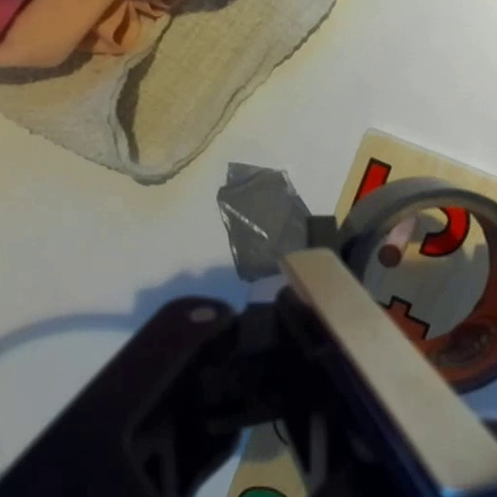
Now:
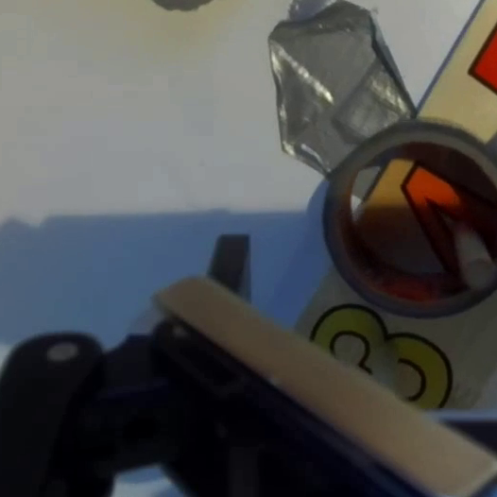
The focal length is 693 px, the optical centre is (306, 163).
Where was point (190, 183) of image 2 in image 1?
hidden
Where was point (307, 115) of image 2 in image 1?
[252, 249]
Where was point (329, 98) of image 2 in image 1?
[265, 236]
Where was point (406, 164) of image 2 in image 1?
hidden
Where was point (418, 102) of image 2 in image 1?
hidden
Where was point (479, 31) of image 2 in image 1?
[353, 181]
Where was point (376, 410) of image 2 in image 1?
on the gripper
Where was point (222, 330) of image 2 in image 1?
on the gripper
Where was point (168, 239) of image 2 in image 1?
hidden
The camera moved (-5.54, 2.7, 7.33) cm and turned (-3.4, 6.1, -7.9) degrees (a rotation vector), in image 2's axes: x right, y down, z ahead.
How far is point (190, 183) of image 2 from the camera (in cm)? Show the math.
In image 1: hidden, so can't triangulate
Depth ≈ 20.7 cm
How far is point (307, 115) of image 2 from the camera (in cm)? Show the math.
In image 1: (252, 249)
Lens distortion: small
Without the rotation = (252, 249) rotated by (3.4, -6.1, 7.9) degrees = (169, 195)
Disparity in x = 169 − 307 = -138 px
Pixels from centre = 169 − 306 = -137 px
Depth = (focal length × move right − pixels from centre × move ahead) / disparity = (693 × (-5.54) − (-137) × 7.33) / (-138) = (-3839.22 − (-1004.21)) / (-138) = -2835.01 / (-138) = 20.5 cm
